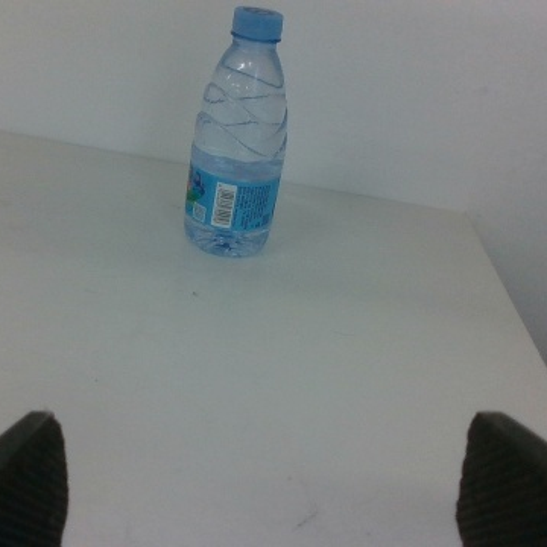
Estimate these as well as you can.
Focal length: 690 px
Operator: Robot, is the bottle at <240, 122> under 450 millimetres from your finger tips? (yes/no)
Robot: Yes.
